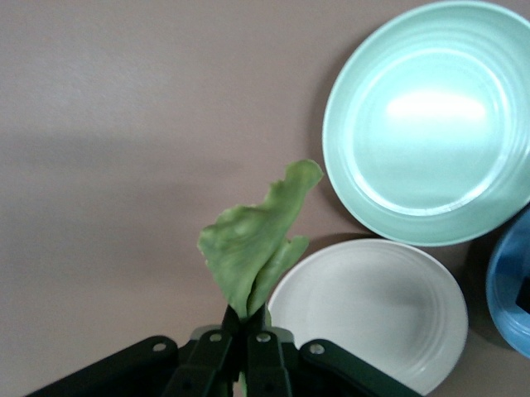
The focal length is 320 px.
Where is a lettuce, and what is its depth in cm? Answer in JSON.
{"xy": [252, 240], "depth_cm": 13.4}
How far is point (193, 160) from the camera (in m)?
0.302
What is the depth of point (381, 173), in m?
0.292
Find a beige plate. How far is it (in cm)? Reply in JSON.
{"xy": [373, 307], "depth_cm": 32.8}
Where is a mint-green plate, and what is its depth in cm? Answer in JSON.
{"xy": [431, 124], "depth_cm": 28.1}
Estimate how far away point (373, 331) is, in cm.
33.5
